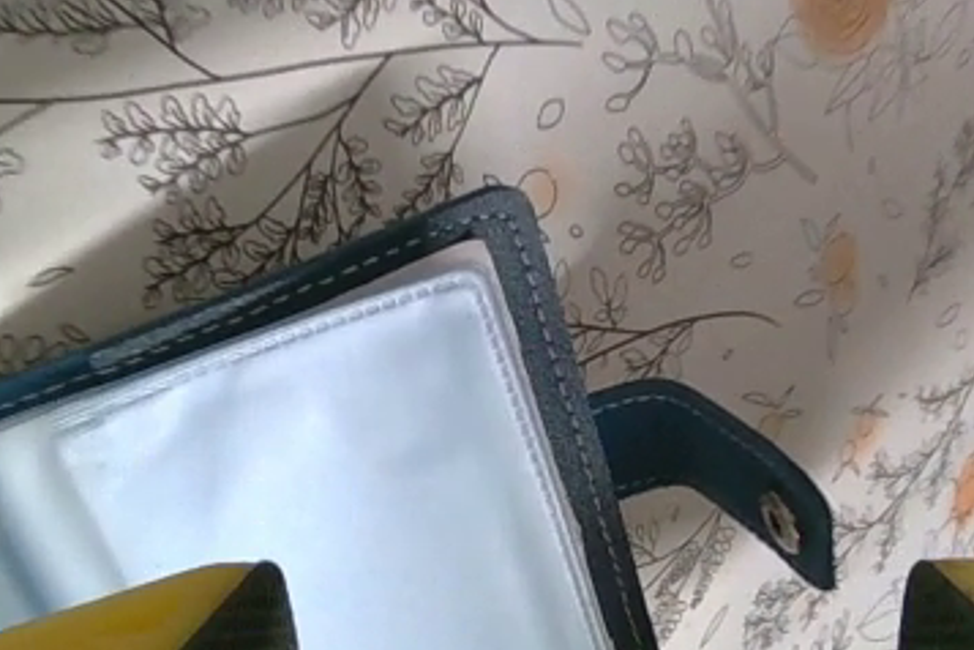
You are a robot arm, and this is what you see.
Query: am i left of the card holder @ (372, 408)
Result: No.
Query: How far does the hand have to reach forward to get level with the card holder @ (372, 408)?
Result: 4.0 cm.
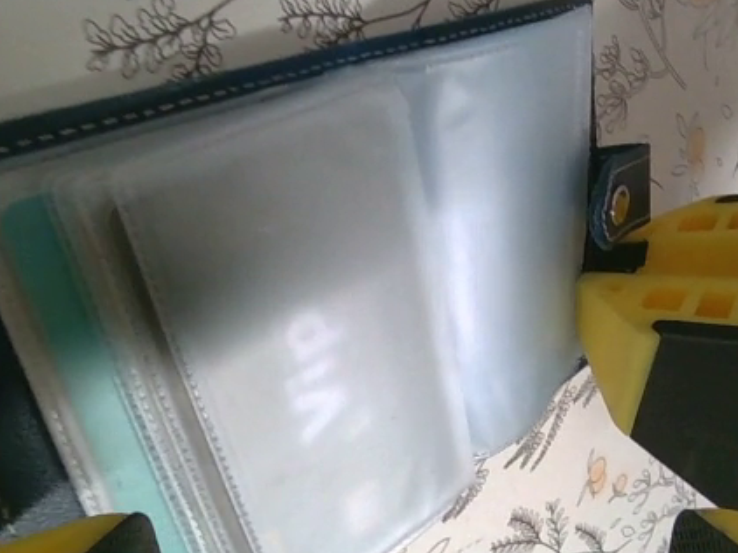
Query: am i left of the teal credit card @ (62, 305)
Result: No.
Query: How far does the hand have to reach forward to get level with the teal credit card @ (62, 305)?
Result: 1.6 cm.
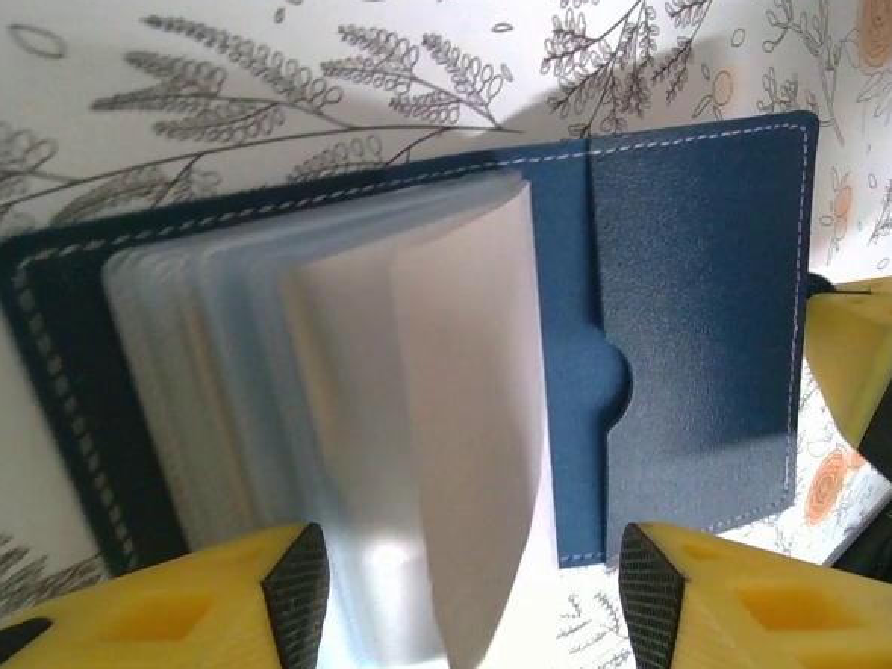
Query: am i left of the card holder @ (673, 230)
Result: Yes.
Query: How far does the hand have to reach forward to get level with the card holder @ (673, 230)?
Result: 5.1 cm.
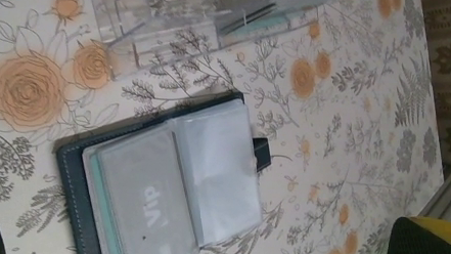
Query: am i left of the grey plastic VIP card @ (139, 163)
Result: No.
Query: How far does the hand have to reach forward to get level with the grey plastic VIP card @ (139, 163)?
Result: 13.3 cm.
